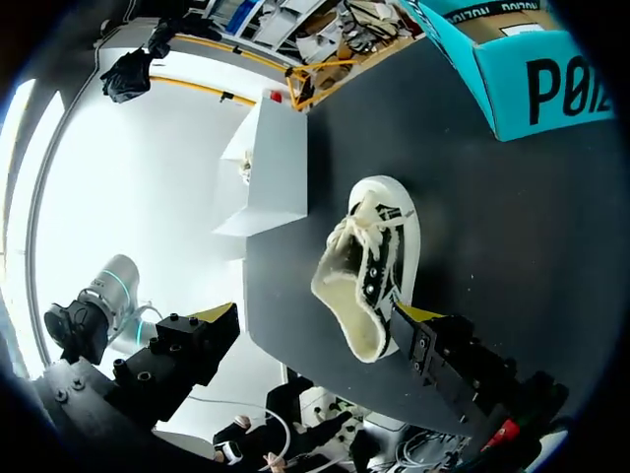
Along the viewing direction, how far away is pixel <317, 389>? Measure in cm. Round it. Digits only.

136

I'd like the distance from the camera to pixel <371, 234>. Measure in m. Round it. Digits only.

0.23

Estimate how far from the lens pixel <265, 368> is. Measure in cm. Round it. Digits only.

143

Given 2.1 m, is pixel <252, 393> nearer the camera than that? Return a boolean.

True

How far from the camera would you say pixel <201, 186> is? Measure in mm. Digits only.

1340

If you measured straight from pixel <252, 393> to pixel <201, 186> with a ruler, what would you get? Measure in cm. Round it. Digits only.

173

